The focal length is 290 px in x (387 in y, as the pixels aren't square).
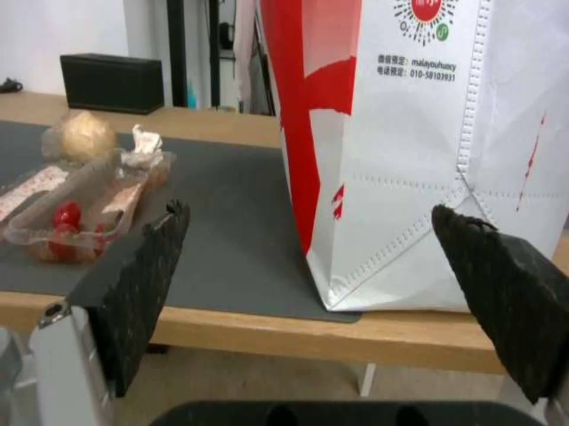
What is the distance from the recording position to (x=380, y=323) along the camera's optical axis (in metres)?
0.261

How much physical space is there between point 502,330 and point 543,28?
0.665 feet

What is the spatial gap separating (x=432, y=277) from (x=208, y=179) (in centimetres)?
34.3

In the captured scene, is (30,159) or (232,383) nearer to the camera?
(30,159)

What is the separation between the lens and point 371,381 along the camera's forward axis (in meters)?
1.137

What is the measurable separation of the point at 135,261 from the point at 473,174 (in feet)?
0.780

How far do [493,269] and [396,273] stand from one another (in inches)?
6.47

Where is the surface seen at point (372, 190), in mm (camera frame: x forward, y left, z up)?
(233, -70, 14)

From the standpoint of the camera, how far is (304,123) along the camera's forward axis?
25.1 centimetres

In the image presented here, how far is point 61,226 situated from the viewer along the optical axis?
0.284 m

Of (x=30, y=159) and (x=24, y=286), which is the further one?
(x=30, y=159)

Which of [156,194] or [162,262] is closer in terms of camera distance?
[162,262]

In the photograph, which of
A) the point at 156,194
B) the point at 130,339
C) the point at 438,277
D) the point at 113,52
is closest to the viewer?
the point at 130,339

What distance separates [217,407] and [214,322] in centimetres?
21.6

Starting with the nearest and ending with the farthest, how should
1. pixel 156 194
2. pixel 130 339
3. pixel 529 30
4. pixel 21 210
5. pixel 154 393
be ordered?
pixel 130 339, pixel 529 30, pixel 21 210, pixel 156 194, pixel 154 393

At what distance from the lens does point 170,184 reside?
0.440 metres

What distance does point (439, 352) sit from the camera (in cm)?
24.9

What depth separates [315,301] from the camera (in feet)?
0.914

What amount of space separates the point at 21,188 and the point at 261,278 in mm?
319

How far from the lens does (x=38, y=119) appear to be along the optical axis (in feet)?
2.128

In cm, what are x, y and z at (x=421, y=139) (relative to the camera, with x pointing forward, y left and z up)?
(21.9, -10.4, 4.2)

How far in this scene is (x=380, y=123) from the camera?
219 mm

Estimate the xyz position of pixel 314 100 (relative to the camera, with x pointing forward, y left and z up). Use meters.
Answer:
(0.238, -0.024, 0.070)
